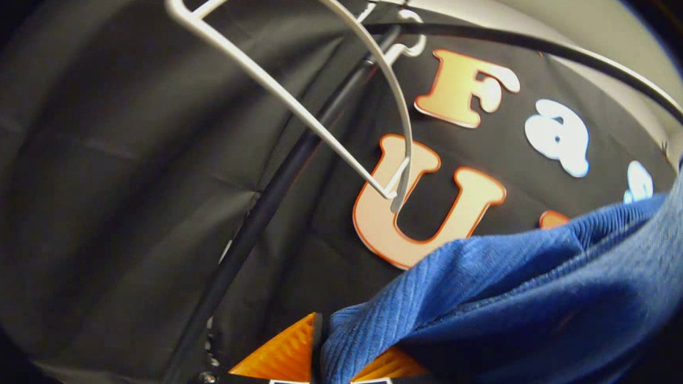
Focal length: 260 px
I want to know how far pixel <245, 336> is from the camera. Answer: 0.635 meters.
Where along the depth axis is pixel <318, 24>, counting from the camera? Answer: 0.590 meters, roughly.
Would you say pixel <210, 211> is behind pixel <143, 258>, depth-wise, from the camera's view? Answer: Yes
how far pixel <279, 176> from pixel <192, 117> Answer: Looks like 0.391 meters.
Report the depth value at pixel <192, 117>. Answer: 0.433 meters or so.
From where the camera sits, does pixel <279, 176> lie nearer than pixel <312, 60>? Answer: Yes
